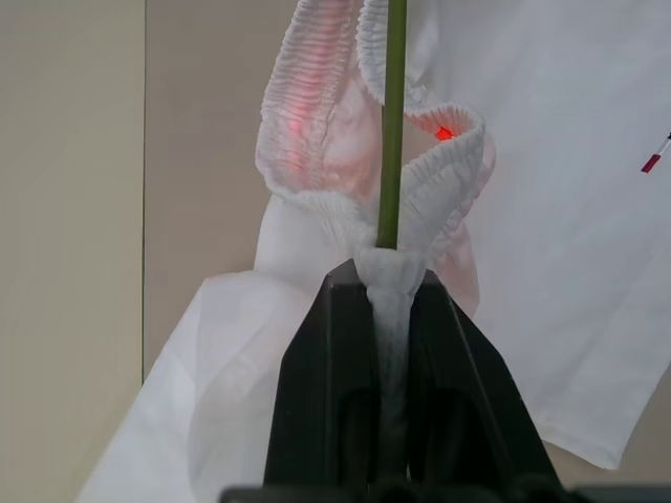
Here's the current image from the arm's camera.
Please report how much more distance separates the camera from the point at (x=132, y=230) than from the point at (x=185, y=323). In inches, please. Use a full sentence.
From the camera, the point at (x=132, y=230) is more distant than the point at (x=185, y=323) by 2.6 in.
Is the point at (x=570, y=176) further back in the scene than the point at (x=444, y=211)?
Yes
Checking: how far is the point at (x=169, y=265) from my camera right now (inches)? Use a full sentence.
The estimated depth of the point at (x=169, y=265) from the camera is 11.5 in.
